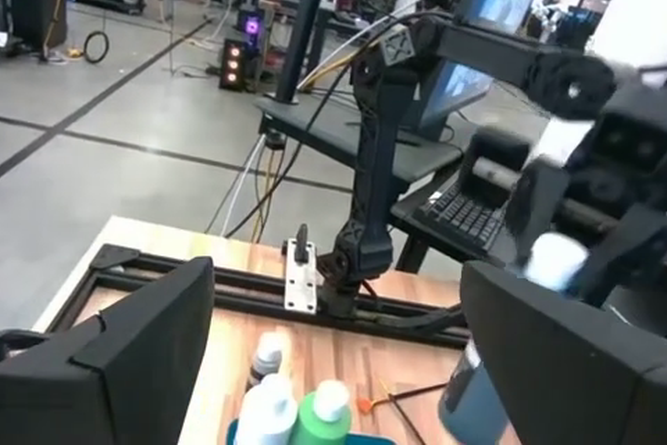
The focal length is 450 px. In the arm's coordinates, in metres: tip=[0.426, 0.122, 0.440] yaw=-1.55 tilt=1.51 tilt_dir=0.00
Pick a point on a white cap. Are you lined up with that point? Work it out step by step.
White cap: at (332, 395)
Spot straight below the gripper: below the image
Offset right in the image ≈ 0.063 m
Offset up in the image ≈ 0.198 m
Image right, in the arm's axes = (cos(yaw), sin(yaw)) = (cos(-1.55), sin(-1.55)) = (0.021, -1.000)
Image up, in the arm's axes = (-sin(yaw), cos(yaw)) = (1.000, 0.021)
Move = offset right × image right + offset up × image up = 0.063 × (0.021, -1.000) + 0.198 × (1.000, 0.021) = (0.199, -0.059) m
Goal = tip + move = (0.426, 0.122) + (0.199, -0.059) = (0.625, 0.063) m
Length of the move = √(0.199² + (-0.059)²) = 0.208 m
Lined up (within 0.02 m)? 0.208 ≥ 0.02, so no
